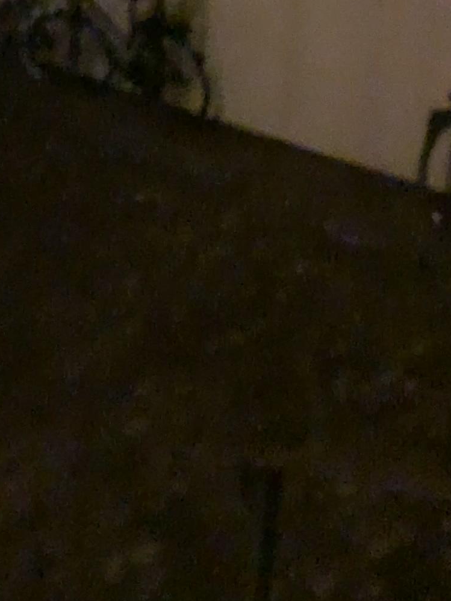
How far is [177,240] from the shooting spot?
189 inches

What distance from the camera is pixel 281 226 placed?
494cm

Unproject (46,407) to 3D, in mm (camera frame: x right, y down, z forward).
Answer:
(-650, 389, 3585)

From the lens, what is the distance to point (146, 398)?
3.65 m

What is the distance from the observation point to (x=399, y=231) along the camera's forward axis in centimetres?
487

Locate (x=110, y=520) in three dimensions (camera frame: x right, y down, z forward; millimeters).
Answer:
(-355, 674, 3065)

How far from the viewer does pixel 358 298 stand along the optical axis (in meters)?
4.34

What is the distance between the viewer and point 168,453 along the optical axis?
11.0 ft

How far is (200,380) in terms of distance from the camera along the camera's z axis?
3.77 m

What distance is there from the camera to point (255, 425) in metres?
3.50

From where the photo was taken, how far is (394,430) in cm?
345

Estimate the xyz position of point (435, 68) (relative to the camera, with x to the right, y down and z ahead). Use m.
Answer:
(1.07, -1.18, 4.94)
